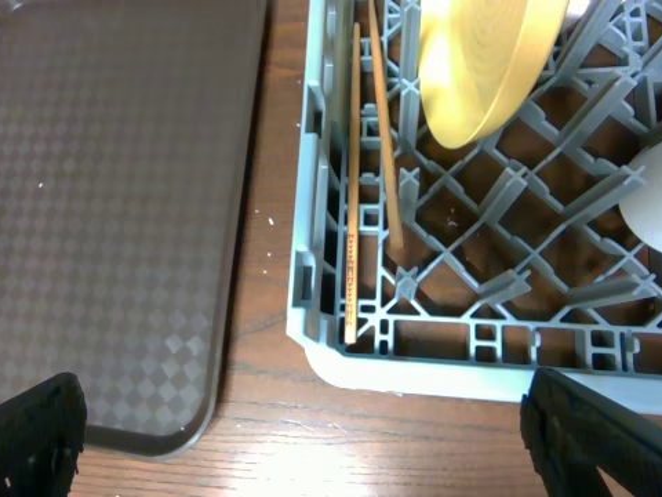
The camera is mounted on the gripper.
depth reading for the point at (327, 359): 29 cm
range to the chopsticks @ (352, 207): 32 cm
depth at the dishwasher rack @ (494, 372): 28 cm
